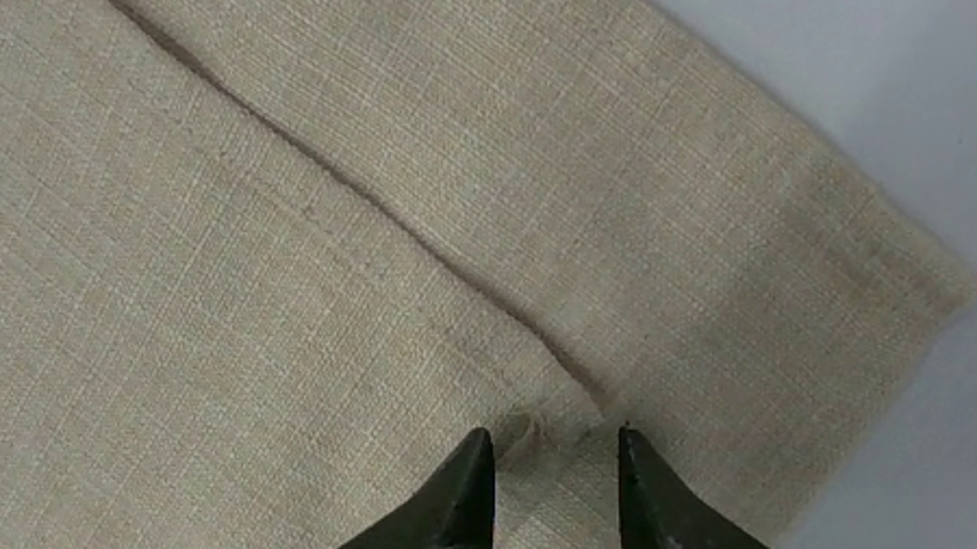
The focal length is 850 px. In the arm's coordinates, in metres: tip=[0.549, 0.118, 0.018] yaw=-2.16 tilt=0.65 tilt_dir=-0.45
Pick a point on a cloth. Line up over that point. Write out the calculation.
Cloth: at (645, 218)
Where the gripper would land: (554, 437)
Offset right in the image ≈ 0.016 m
Offset up in the image ≈ 0.039 m
Image right, in the arm's axes = (cos(yaw), sin(yaw)) = (cos(-2.16), sin(-2.16)) = (-0.556, -0.831)
Image up, in the arm's axes = (-sin(yaw), cos(yaw)) = (0.831, -0.556)
Move = offset right * image right + offset up * image up = 0.016 * (-0.556, -0.831) + 0.039 * (0.831, -0.556) = (0.024, -0.035) m
Target = tip + move = (0.549, 0.118) + (0.024, -0.035) = (0.573, 0.083) m
Distance to move = sqrt(0.024^2 + (-0.035)^2) = 0.042 m
Lined up before moving (within 0.02 m)? 0.042 >= 0.02, so no
